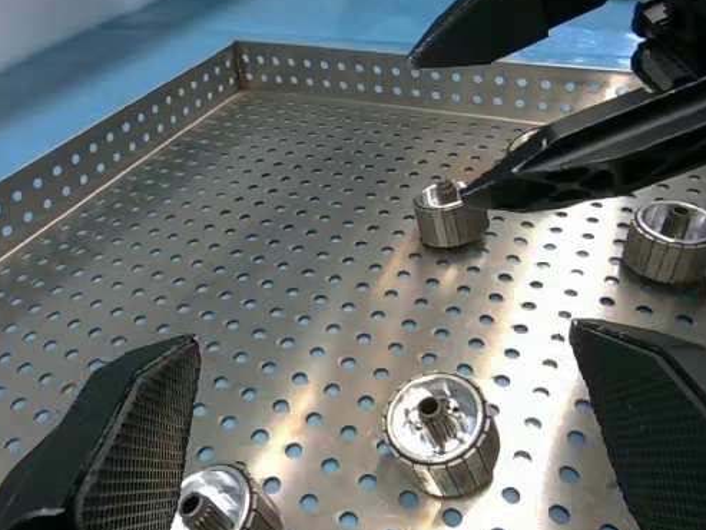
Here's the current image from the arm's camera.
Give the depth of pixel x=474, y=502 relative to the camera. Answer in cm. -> ~18.0 centimeters
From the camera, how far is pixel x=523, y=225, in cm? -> ~28.9 centimeters
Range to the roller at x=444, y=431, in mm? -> ~178 millimeters
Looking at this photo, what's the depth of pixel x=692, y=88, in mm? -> ~145 millimeters
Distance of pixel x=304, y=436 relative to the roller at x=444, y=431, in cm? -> ~5.2 centimeters
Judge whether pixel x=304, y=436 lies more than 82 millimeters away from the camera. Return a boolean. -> True
